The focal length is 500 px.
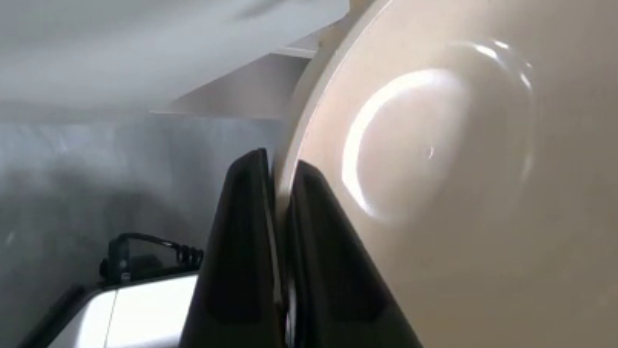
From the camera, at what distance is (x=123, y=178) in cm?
72.7

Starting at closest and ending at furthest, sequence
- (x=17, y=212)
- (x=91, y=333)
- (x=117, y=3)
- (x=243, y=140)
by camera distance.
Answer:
1. (x=117, y=3)
2. (x=91, y=333)
3. (x=17, y=212)
4. (x=243, y=140)

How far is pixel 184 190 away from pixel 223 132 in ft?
0.398

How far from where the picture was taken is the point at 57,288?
2.173ft

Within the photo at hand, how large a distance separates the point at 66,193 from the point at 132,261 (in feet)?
0.690

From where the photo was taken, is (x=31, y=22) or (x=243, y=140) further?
(x=243, y=140)

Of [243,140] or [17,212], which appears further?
[243,140]

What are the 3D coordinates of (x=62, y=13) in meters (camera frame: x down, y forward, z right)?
(-0.062, 0.184, -0.095)

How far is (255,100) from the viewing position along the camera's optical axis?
74.5cm

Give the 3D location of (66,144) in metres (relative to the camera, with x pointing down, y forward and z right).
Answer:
(-0.042, 0.675, -0.345)

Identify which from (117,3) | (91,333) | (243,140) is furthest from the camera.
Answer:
(243,140)

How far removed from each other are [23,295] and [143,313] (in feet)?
0.800

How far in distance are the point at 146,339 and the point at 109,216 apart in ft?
0.837

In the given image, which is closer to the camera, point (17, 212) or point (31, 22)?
point (31, 22)

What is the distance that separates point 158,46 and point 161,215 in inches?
21.99

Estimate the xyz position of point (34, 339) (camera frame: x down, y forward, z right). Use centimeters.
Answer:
(17.1, 47.5, -28.3)

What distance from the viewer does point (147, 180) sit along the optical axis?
0.753m

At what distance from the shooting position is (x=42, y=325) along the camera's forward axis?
48.4 centimetres

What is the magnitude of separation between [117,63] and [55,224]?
489 millimetres

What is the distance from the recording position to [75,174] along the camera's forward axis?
2.236 feet

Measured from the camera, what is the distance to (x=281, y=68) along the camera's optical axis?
0.775 meters

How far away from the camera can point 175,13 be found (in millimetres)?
204

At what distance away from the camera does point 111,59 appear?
257mm
